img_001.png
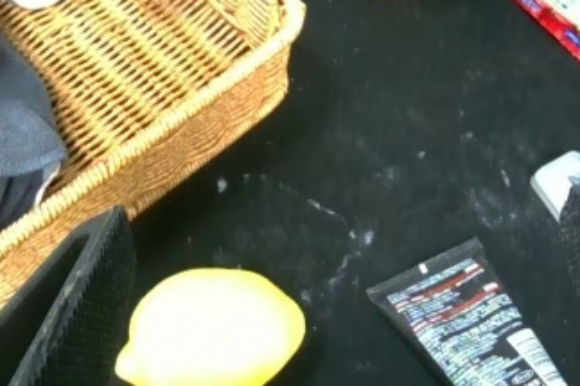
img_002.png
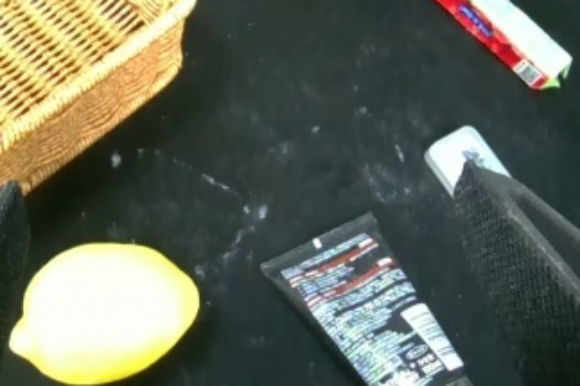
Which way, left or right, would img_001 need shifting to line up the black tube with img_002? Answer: Left.
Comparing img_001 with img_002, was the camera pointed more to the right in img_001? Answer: No.
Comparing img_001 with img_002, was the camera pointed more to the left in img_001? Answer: Yes.
